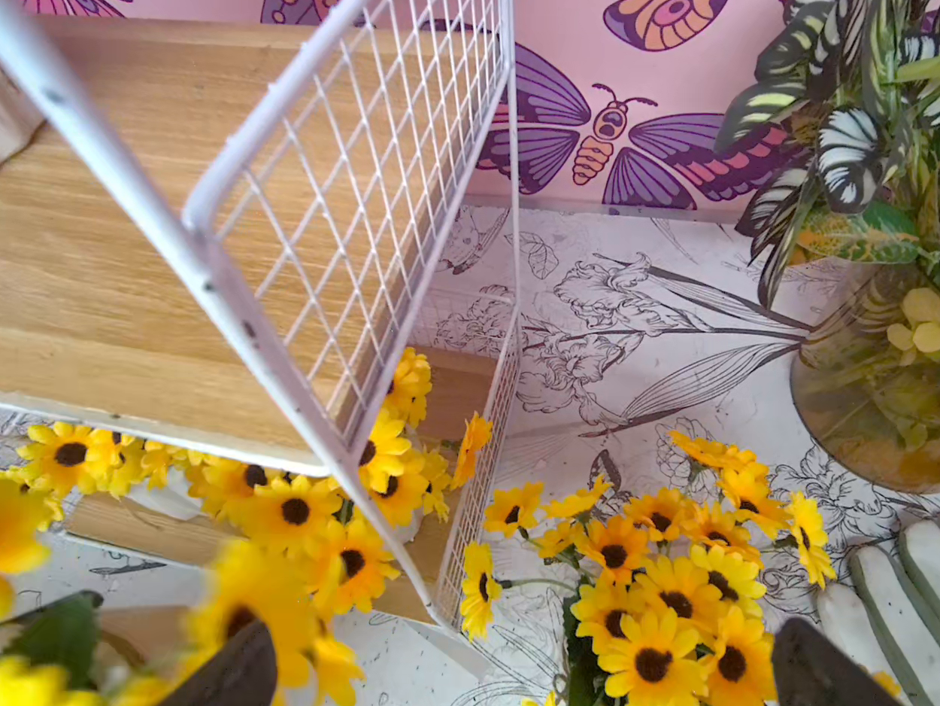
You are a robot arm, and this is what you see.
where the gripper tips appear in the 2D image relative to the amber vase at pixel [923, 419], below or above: Below.
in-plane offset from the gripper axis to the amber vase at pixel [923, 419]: 247 millimetres to the right, 82 millimetres down.
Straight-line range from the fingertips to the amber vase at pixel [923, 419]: 333 millimetres.
